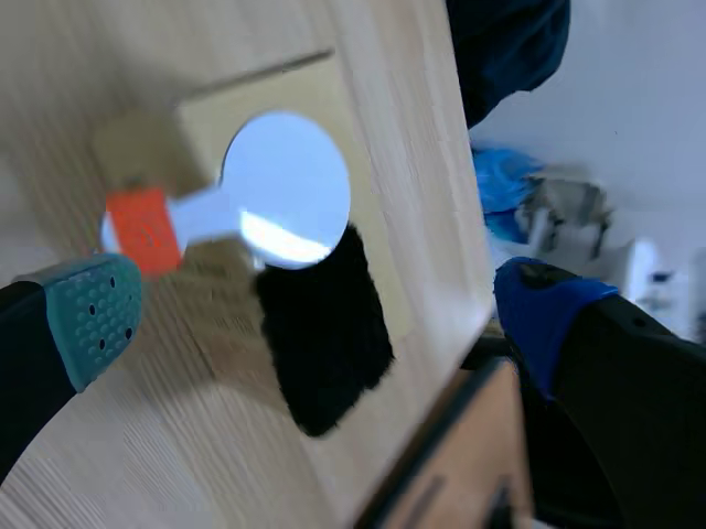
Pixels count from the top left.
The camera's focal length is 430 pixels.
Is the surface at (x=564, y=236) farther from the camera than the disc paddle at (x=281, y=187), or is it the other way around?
surface at (x=564, y=236)
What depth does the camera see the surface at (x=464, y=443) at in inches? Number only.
23.3
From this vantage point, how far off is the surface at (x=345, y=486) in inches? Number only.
16.2
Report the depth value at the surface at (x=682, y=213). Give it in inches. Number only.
79.8
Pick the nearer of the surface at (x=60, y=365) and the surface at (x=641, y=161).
surface at (x=60, y=365)
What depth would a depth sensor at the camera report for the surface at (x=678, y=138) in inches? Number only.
60.6
